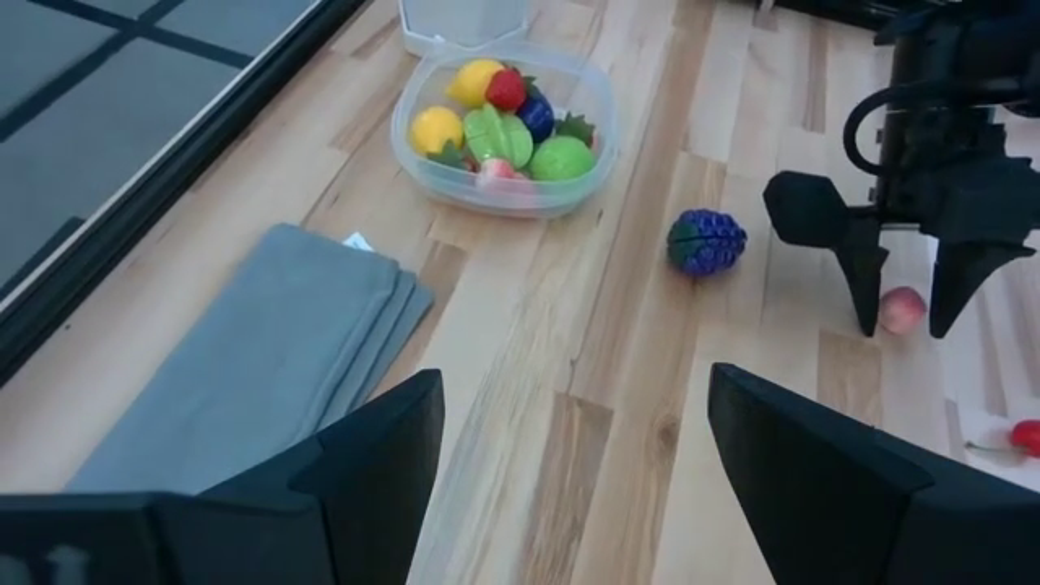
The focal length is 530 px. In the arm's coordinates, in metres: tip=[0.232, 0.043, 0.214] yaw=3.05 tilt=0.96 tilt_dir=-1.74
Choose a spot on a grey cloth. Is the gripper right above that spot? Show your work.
Grey cloth: at (280, 356)
Where the gripper would land: (500, 562)
Gap right in the picture ≈ -0.143 m
Gap up in the picture ≈ 0.114 m
Picture right, in the arm's axes = (cos(yaw), sin(yaw)) = (cos(3.05), sin(3.05)) = (-0.996, 0.091)
Picture up, in the arm's axes = (-sin(yaw), cos(yaw)) = (-0.091, -0.996)
Move = gap right × picture right + gap up × picture up = -0.143 × (-0.996, 0.091) + 0.114 × (-0.091, -0.996) = (0.132, -0.127) m
Target = tip + move = (0.232, 0.043) + (0.132, -0.127) = (0.364, -0.084) m
Distance to move = √(0.132² + (-0.127)²) = 0.183 m
Lined up (within 0.02 m)? 0.183 ≥ 0.02, so no
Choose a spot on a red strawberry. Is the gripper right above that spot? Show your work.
Red strawberry: at (507, 90)
Where the gripper would land: (500, 562)
Gap right in the picture ≈ -0.007 m
Gap up in the picture ≈ 0.325 m
Picture right, in the arm's axes = (cos(yaw), sin(yaw)) = (cos(3.05), sin(3.05)) = (-0.996, 0.091)
Picture up, in the arm's axes = (-sin(yaw), cos(yaw)) = (-0.091, -0.996)
Move = gap right × picture right + gap up × picture up = -0.007 × (-0.996, 0.091) + 0.325 × (-0.091, -0.996) = (-0.023, -0.324) m
Target = tip + move = (0.232, 0.043) + (-0.023, -0.324) = (0.209, -0.281) m
Distance to move = √((-0.023)² + (-0.324)²) = 0.325 m
Lined up (within 0.02 m)? 0.325 ≥ 0.02, so no
